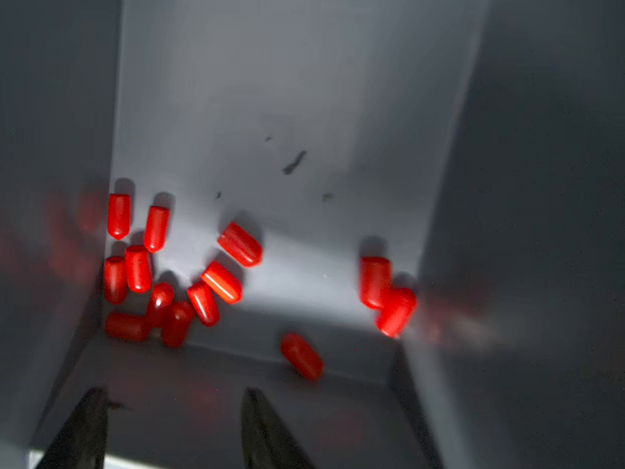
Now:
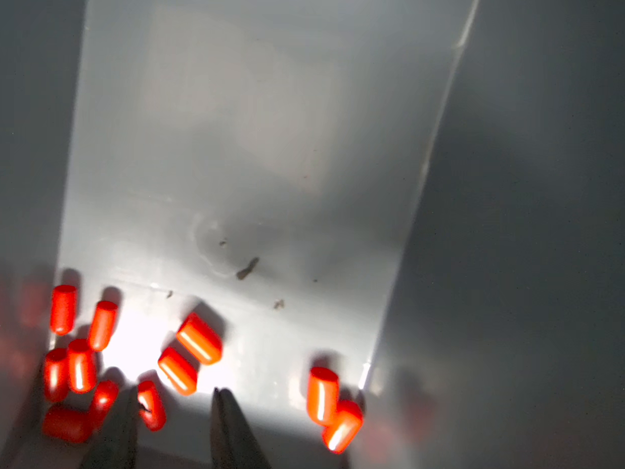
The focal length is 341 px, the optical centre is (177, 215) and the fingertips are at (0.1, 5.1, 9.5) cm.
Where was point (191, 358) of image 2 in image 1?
[235, 267]
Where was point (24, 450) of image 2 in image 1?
[88, 347]
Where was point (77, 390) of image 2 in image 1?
[136, 290]
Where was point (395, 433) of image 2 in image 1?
[451, 314]
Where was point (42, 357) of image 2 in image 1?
[102, 260]
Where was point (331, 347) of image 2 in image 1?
[381, 235]
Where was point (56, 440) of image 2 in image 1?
[117, 340]
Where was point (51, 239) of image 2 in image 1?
[104, 153]
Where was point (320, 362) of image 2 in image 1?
[371, 249]
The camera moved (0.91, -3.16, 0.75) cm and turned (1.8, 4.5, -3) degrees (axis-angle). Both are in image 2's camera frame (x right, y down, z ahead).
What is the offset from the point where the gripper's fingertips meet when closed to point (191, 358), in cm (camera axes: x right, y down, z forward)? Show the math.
Same point in image 1: (235, 267)
Lens distortion: small
Without the rotation = (235, 267) rotated by (-1.8, -4.5, 3) degrees = (205, 280)
Disparity in y = 280 − 358 = -78 px
Pixels from centre = 280 − 215 = 65 px
Depth = (focal length × move down − pixels from centre × move ahead) ÷ disparity = (341 × (-3.16) − 65 × 0.75) ÷ (-78) = (-1077.56 − 48.75) ÷ (-78) = -1126.31 ÷ (-78) = 14.4 cm
Right of the camera ≈ 0.6 cm
Down from the camera ≈ 5.7 cm
From the fingertips = (right, down, depth) − fingertips = (0.6, 5.7, 14.4) − (0.1, 5.1, 9.5) = (0.5, 0.6, 4.9) cm
Between the fingers? no
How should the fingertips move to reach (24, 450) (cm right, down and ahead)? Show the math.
Same point in image 1: (88, 347)
Lens distortion: small
Without the rotation = (88, 347) rotated by (-1.8, -4.5, 3) degrees = (50, 357)
Disparity in y = 357 − 450 = -93 px
Pixels from centre = 357 − 215 = 142 px
Depth = (focal length × move down − pixels from centre × move ahead) ÷ disparity = (341 × (-3.16) − 142 × 0.75) ÷ (-93) = (-1077.56 − 106.5) ÷ (-93) = -1184.06 ÷ (-93) = 12.7 cm
Right of the camera ≈ -5.8 cm
Down from the camera ≈ 8.1 cm
From the fingertips = (right, down, depth) − fingertips = (-5.8, 8.1, 12.7) − (0.1, 5.1, 9.5) = (-5.9, 3.0, 3.2) cm
Between the fingers? no
